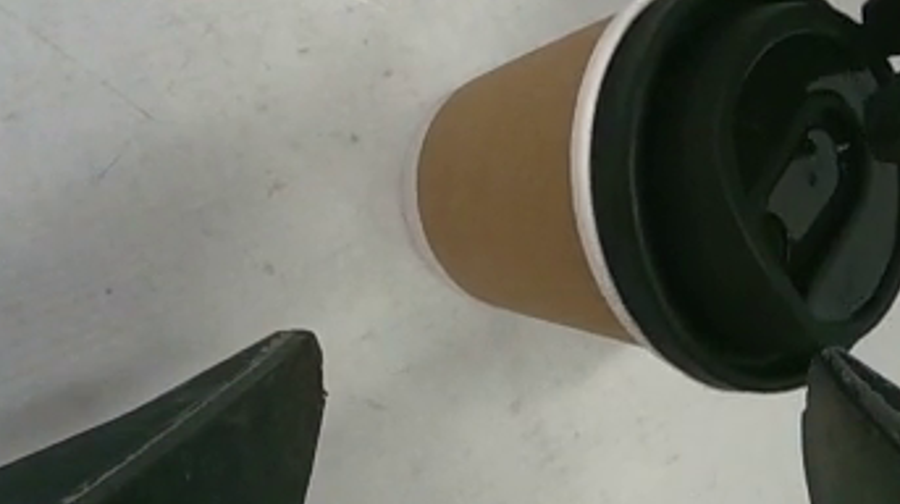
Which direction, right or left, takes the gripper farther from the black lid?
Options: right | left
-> left
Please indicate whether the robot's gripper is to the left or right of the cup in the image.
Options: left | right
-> left
